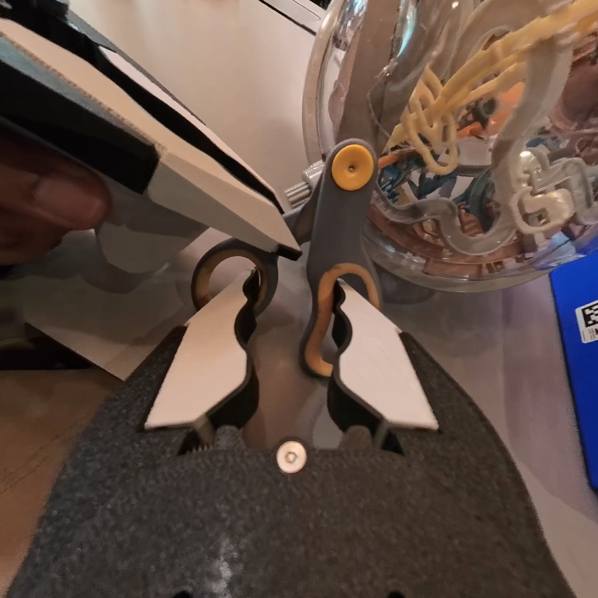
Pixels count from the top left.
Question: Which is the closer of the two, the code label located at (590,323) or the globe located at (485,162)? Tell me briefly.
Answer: The globe.

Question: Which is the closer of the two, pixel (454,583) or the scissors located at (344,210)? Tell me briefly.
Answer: Pixel (454,583).

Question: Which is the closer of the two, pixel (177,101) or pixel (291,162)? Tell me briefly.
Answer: Pixel (177,101).

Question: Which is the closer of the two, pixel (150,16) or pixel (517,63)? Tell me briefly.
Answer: Pixel (517,63).

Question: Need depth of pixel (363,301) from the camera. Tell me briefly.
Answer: It's 10.8 cm away.

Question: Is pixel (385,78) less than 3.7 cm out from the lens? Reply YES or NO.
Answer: NO

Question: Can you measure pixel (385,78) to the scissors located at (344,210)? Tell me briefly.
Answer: Estimated: 4.6 cm.

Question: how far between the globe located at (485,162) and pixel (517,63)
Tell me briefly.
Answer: Roughly 2.9 cm in a straight line.

